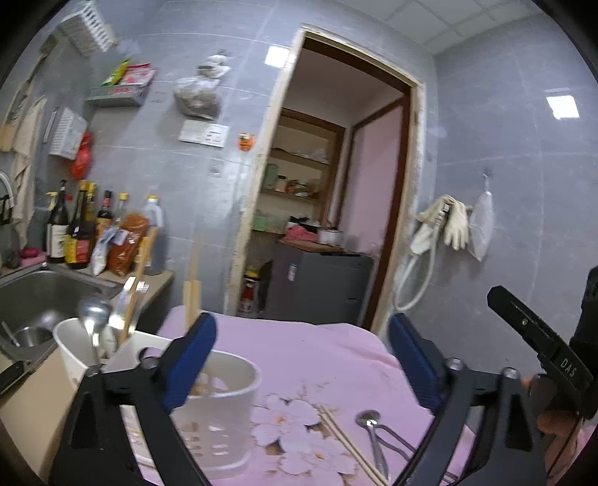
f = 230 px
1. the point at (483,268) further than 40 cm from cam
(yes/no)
Yes.
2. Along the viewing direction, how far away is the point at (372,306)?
About 112.0 cm.
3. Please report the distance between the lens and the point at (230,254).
About 78.8 cm.
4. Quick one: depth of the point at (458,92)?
About 77.0 cm.
